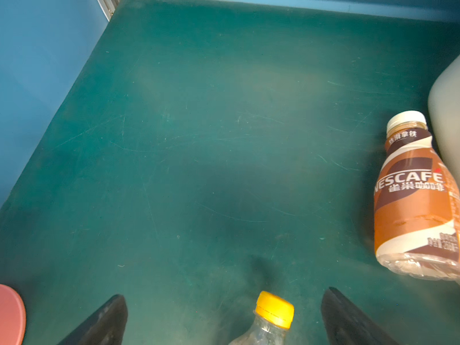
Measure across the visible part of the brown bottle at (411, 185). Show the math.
Physical size ≈ 15.6 cm
Edge pixels: (399, 114), (427, 278)
Apparent size = √((427 − 399)² + (278 − 114)²) = 166 px
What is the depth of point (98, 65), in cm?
30.7
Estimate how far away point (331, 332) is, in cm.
8.2
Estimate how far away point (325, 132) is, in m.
0.24
